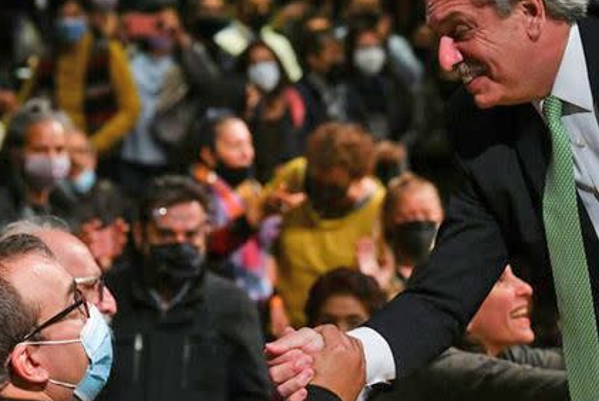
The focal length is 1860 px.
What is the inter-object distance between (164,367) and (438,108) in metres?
4.99

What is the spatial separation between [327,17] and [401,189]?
492 centimetres

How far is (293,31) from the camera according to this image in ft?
32.1

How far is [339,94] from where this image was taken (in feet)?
29.6

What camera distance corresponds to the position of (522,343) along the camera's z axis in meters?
4.07

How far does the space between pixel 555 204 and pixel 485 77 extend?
23 cm

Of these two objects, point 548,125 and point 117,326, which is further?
point 117,326

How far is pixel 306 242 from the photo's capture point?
19.8 feet

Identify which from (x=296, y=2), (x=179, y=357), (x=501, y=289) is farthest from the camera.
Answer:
(x=296, y=2)

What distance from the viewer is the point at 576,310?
2874 mm

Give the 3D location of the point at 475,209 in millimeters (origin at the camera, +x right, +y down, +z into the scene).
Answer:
(288, 15, 3031)

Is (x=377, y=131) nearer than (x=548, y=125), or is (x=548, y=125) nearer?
(x=548, y=125)

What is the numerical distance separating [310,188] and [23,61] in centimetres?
407

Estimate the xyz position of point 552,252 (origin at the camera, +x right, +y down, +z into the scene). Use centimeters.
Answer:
(39, 8, 287)

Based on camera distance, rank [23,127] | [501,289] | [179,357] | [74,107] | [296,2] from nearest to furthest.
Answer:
1. [501,289]
2. [179,357]
3. [23,127]
4. [74,107]
5. [296,2]

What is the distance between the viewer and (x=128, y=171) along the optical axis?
27.9 feet

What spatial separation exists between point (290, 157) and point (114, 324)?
3241 millimetres

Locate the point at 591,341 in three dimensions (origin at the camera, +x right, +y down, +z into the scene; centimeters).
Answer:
(45, 22, 286)

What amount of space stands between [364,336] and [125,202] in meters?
3.56

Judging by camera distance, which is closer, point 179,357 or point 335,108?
point 179,357

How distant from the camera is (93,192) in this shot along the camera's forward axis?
20.7 ft

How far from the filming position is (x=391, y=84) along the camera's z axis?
9.26m

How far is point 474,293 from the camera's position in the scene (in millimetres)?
3022
